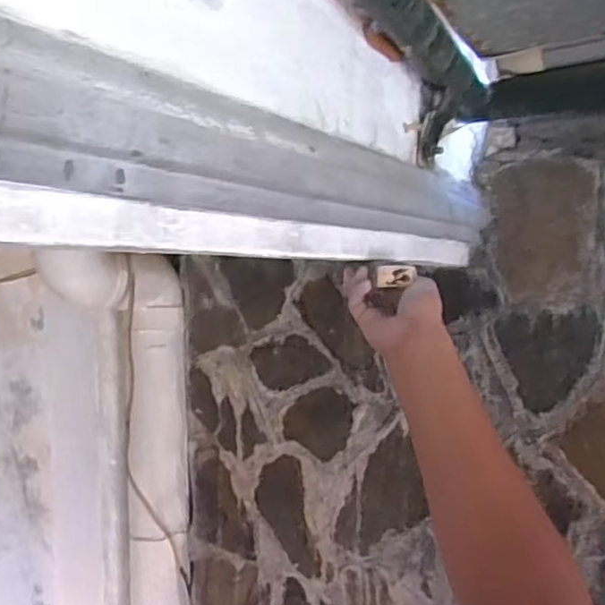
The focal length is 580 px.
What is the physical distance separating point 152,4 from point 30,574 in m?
1.620

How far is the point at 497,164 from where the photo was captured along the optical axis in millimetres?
771

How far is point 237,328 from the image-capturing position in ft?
3.434

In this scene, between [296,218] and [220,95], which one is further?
[296,218]

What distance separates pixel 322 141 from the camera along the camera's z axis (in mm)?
467

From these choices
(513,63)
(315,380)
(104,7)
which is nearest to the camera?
(104,7)

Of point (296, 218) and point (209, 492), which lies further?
point (209, 492)

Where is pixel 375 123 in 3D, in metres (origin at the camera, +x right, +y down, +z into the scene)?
(0.070, -0.171, 0.555)

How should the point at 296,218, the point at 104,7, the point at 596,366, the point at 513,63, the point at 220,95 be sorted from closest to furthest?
1. the point at 104,7
2. the point at 220,95
3. the point at 296,218
4. the point at 513,63
5. the point at 596,366

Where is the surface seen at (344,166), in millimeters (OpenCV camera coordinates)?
(35, -113, 482)

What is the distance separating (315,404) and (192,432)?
30.5cm

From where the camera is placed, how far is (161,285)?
3.585 ft

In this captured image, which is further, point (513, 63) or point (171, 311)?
point (171, 311)

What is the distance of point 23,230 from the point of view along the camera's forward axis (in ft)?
0.943

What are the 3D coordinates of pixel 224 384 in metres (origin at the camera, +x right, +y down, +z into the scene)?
(-0.142, 0.150, 1.085)

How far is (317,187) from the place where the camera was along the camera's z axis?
45.3 centimetres

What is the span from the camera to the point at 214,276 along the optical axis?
1064mm

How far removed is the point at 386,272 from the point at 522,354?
1.038 ft

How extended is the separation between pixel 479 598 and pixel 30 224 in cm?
35.4

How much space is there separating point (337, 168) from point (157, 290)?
68.1 centimetres

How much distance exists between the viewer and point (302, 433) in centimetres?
98.2

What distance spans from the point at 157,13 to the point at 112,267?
68.5cm

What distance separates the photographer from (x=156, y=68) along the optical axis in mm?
338
